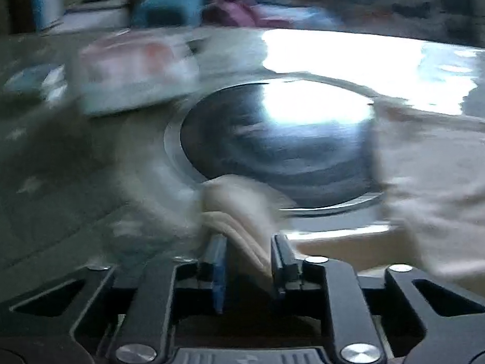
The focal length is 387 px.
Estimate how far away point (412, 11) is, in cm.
179.9
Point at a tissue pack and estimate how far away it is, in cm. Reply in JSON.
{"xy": [137, 75], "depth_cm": 37.6}
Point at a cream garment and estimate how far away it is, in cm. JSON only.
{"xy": [470, 179], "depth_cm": 30.7}
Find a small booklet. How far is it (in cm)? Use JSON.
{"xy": [33, 79], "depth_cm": 42.8}
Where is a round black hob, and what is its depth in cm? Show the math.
Position in the image: (273, 142)
Endpoints: (181, 149), (373, 142)
Apparent span = √((373 - 181)² + (149 - 142)²) = 192 px
Actual span ≈ 18.6 cm
Distance = focal length × actual span / apparent span = 387 × 18.6 / 192 = 37.5 cm
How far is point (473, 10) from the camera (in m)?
1.88
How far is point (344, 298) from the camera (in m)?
0.08
